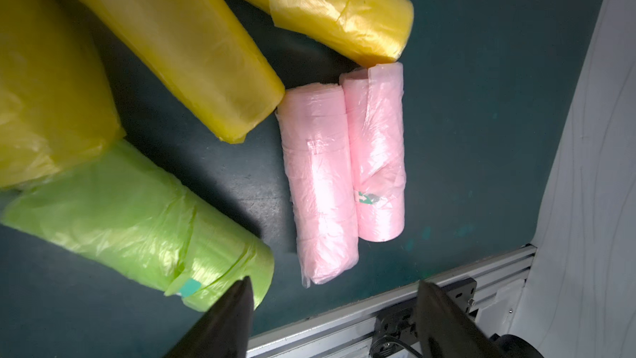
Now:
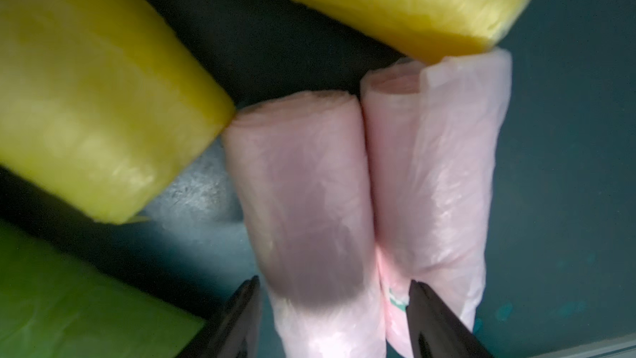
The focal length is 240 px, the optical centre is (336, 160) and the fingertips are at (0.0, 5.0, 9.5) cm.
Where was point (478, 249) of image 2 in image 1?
[400, 158]
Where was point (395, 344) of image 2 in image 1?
[363, 229]
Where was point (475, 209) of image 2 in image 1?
[396, 134]
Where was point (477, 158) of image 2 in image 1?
[393, 107]
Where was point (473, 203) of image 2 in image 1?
[394, 130]
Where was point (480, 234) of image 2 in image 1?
[400, 150]
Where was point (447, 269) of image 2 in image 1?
[386, 168]
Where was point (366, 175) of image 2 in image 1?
[346, 122]
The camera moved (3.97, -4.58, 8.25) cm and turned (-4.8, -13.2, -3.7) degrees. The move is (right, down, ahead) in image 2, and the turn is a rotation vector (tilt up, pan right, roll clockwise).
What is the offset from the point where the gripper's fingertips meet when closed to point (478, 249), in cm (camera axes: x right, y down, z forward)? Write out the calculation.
In image 1: (400, 158)
Lens distortion: small
With the camera's turn undone = (400, 158) rotated by (4.8, 13.2, 3.7) degrees = (465, 143)
Disparity in y = 143 - 249 = -106 px
Pixels from centre = 143 - 160 = -17 px
Depth = (focal length × move down - pixels from centre × move ahead) / disparity = (240 × (-4.58) - (-17) × 8.25) / (-106) = (-1099.2 - (-140.25)) / (-106) = -958.95 / (-106) = 9.0 cm
Right of the camera ≈ 5.4 cm
Down from the camera ≈ 3.1 cm
Offset = (right, down, depth) - fingertips = (5.4, 3.1, 9.0) - (0.0, 5.0, 9.5) = (5.4, -1.9, -0.5) cm
Between the fingers? no
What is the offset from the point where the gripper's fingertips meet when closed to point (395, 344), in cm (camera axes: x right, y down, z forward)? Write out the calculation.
In image 1: (363, 229)
Lens distortion: small
With the camera's turn undone = (363, 229) rotated by (4.8, 13.2, 3.7) degrees = (416, 214)
Disparity in y = 214 - 344 = -130 px
Pixels from centre = 214 - 160 = 54 px
Depth = (focal length × move down - pixels from centre × move ahead) / disparity = (240 × (-4.58) - 54 × 8.25) / (-130) = (-1099.2 - 445.5) / (-130) = -1544.7 / (-130) = 11.9 cm
Right of the camera ≈ 2.9 cm
Down from the camera ≈ 8.5 cm
Offset = (right, down, depth) - fingertips = (2.9, 8.5, 11.9) - (0.0, 5.0, 9.5) = (2.9, 3.5, 2.4) cm
Between the fingers? no
